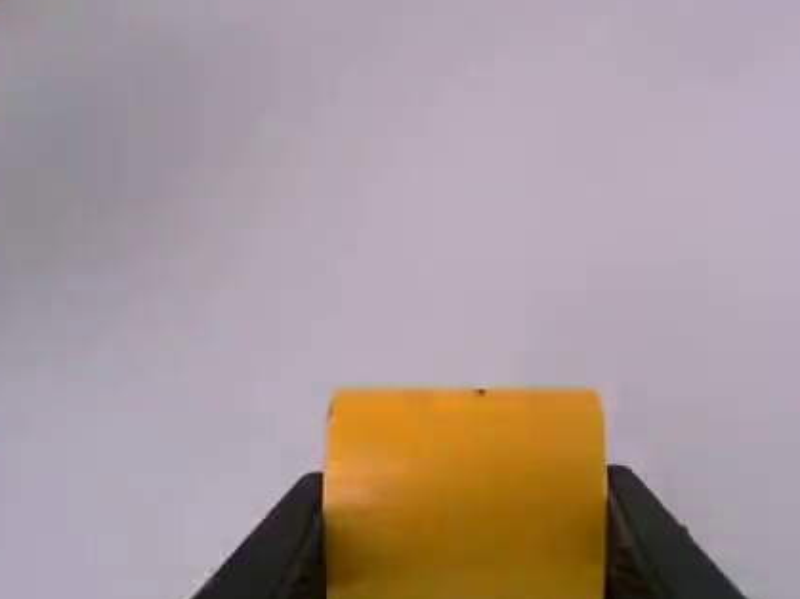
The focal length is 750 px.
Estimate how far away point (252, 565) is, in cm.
6.8
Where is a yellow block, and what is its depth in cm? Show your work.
Position in the image: (466, 496)
Opposite edges: (325, 504), (604, 504)
Apparent size = 604 - 325 = 279 px
Real size ≈ 3.1 cm
Depth = focal length × real size / apparent size = 750 × 3.1 / 279 = 8.3 cm
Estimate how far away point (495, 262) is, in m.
0.294
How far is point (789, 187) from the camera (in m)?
0.293
